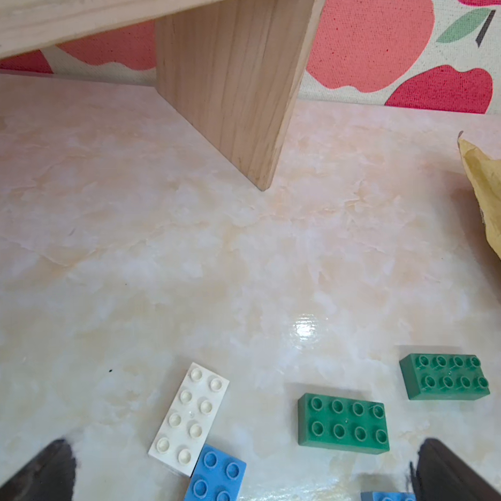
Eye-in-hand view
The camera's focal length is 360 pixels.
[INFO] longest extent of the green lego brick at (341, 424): 6.5 centimetres.
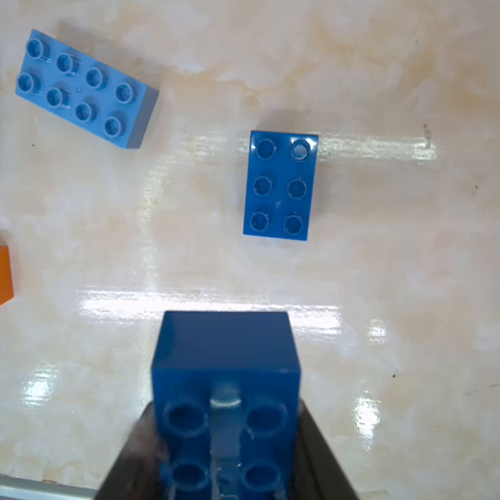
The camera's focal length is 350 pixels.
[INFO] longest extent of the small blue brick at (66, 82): 6.8 centimetres.
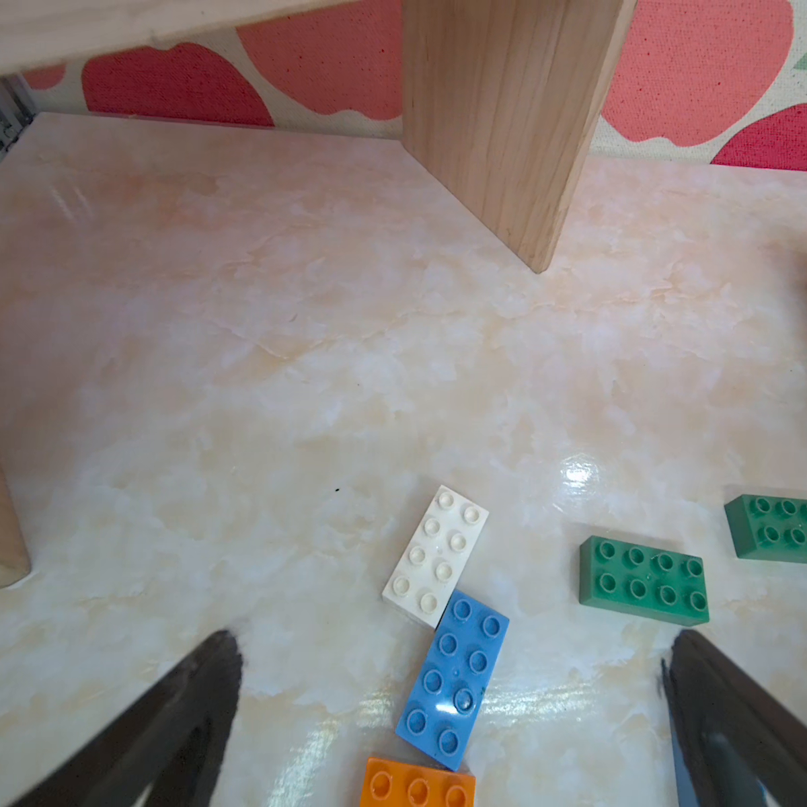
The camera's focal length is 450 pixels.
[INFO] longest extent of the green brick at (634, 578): 6.5 centimetres.
